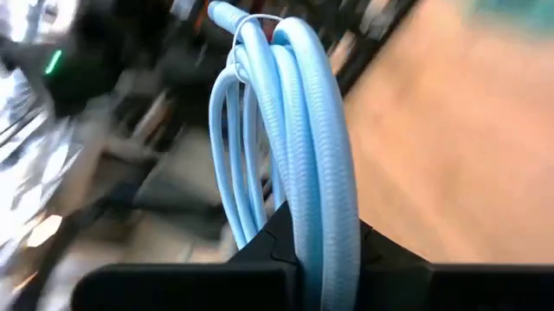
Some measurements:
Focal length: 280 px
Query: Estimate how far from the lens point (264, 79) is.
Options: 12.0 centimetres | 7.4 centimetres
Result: 7.4 centimetres
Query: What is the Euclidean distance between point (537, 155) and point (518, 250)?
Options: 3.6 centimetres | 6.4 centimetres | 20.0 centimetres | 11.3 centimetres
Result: 11.3 centimetres
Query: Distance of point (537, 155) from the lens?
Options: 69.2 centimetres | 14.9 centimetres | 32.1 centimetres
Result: 32.1 centimetres
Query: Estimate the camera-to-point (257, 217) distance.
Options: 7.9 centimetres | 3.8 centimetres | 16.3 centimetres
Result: 16.3 centimetres
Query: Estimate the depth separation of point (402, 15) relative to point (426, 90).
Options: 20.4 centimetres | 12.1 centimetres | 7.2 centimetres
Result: 12.1 centimetres
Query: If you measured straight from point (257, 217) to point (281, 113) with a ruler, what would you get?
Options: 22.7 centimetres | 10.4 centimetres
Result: 10.4 centimetres
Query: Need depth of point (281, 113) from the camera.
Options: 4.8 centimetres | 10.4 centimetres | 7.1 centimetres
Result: 7.1 centimetres
